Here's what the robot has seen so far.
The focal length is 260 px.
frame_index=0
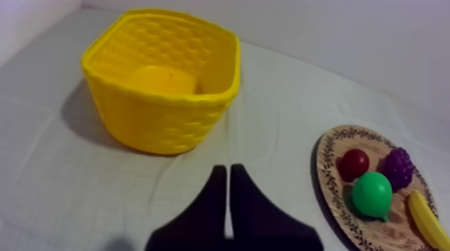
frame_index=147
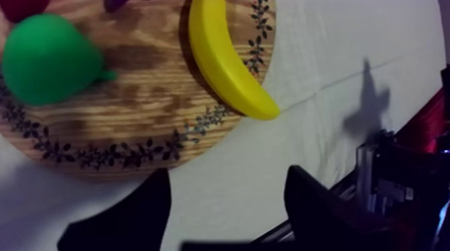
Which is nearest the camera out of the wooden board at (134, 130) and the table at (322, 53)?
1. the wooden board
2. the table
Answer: 1
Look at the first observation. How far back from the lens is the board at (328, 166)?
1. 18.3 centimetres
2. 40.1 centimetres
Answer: 2
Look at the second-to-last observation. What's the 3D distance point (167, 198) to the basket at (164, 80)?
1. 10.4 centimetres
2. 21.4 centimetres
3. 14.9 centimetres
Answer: 2
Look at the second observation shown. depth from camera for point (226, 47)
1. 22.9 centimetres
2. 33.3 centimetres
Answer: 1
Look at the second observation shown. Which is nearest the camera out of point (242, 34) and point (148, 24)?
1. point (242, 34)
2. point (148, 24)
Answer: 2
